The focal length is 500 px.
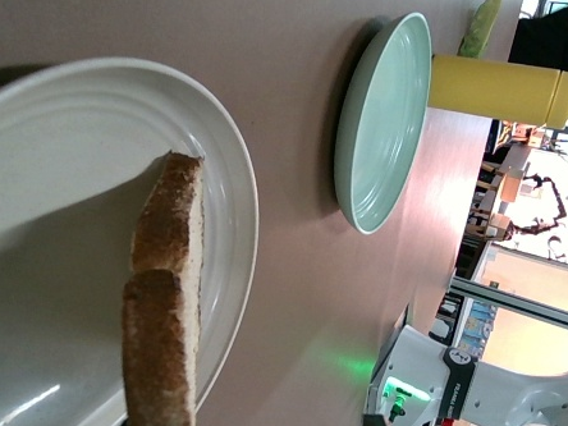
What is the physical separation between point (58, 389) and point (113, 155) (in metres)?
0.098

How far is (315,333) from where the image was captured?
50.1cm

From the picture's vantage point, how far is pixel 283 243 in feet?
1.236

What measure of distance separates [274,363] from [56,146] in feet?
0.984

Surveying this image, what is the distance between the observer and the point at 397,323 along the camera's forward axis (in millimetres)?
903

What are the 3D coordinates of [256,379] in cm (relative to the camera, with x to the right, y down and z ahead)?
(-2.3, 13.6, 39.8)

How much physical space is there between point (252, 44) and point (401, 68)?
24.9 cm

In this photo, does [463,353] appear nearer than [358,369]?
No

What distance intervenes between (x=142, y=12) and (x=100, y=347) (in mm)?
142

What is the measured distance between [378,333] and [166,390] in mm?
699

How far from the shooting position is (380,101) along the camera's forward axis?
0.478m

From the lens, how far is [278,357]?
42.8 cm

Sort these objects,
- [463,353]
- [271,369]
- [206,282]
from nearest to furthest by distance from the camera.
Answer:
[206,282], [271,369], [463,353]

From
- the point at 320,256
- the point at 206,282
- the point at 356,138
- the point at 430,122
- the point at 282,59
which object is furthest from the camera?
the point at 430,122

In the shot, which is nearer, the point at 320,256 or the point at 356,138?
the point at 356,138

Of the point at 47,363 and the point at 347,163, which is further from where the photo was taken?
the point at 347,163

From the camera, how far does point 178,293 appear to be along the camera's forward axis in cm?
12.7

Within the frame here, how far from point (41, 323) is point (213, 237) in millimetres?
98

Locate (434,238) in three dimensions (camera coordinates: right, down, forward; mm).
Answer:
(313, 54, 1026)

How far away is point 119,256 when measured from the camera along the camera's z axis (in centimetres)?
21.5

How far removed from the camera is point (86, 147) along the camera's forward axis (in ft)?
0.612

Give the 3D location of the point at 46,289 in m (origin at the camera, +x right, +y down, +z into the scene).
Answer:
(-0.089, 0.029, 0.184)

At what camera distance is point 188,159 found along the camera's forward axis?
0.222 meters
